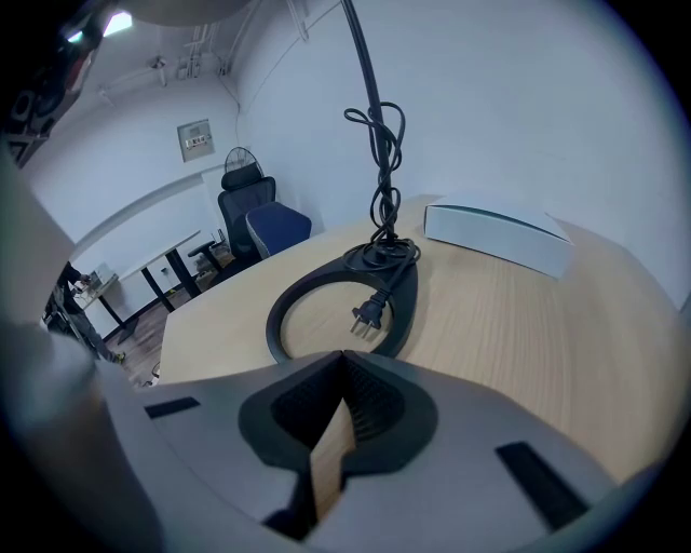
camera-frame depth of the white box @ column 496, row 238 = 19.1cm.
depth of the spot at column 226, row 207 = 106.0cm.
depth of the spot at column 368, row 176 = 90.8cm.
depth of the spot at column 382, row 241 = 22.0cm.
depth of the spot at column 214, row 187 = 175.4cm.
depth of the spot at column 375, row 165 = 84.1cm.
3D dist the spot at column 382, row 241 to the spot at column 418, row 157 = 73.6cm.
